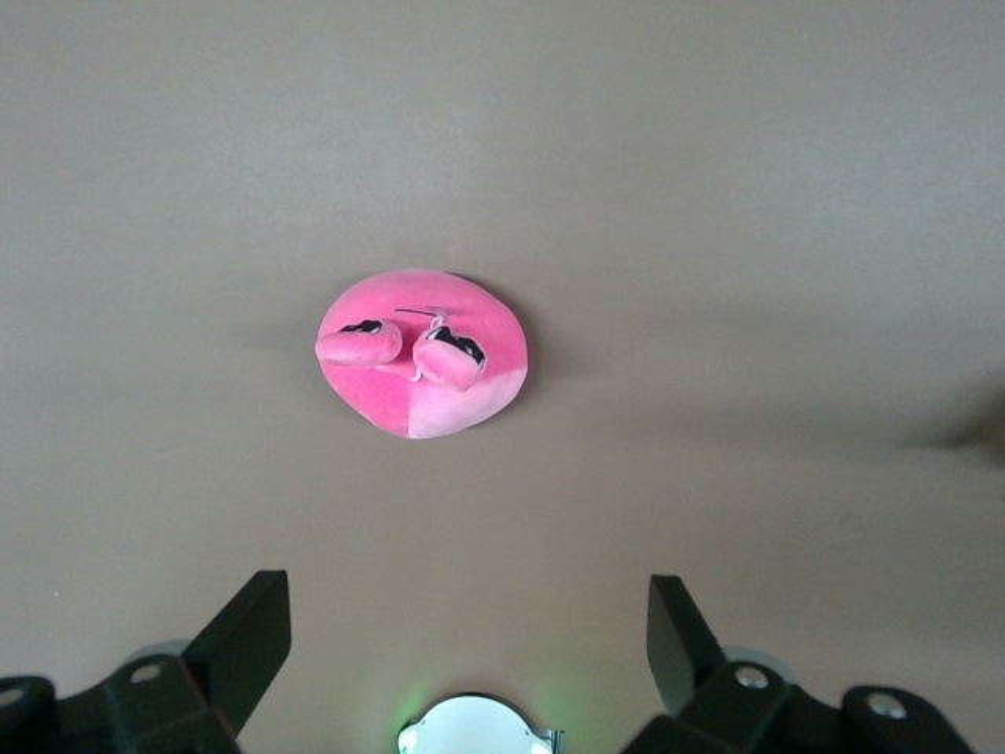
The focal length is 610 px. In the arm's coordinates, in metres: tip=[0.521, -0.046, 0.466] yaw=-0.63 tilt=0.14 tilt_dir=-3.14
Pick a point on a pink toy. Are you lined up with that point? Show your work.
Pink toy: pixel (420, 349)
Going straight down, the gripper lands at: (547, 369)
Error right in the image ≈ -0.081 m
Error up in the image ≈ 0.041 m
Image right, in the arm's axes = (cos(yaw), sin(yaw)) = (cos(-0.63), sin(-0.63)) = (0.808, -0.589)
Image up, in the arm's axes = (-sin(yaw), cos(yaw)) = (0.589, 0.808)
Move = error right × image right + error up × image up = -0.081 × (0.808, -0.589) + 0.041 × (0.589, 0.808) = (-0.041, 0.081) m
New position = tip + move = (0.521, -0.046) + (-0.041, 0.081) = (0.480, 0.035) m
Length of the move = √((-0.041)² + 0.081²) = 0.091 m
Lined up (within 0.02 m)? 0.091 ≥ 0.02, so no
